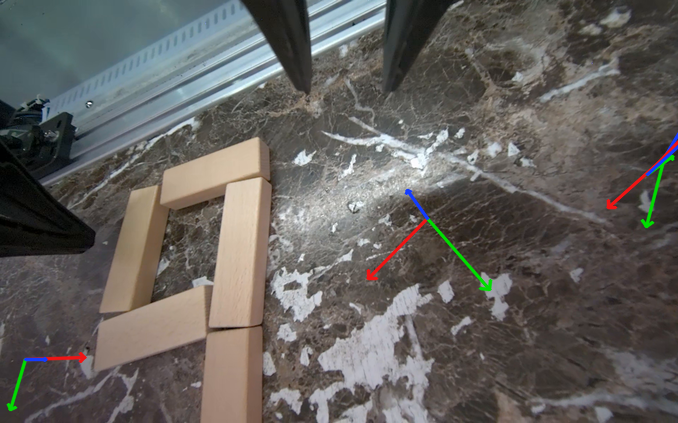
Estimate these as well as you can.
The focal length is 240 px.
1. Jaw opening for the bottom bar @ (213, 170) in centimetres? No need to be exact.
Looks like 3 centimetres.
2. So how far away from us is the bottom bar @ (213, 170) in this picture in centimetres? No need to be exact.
Roughly 18 centimetres.
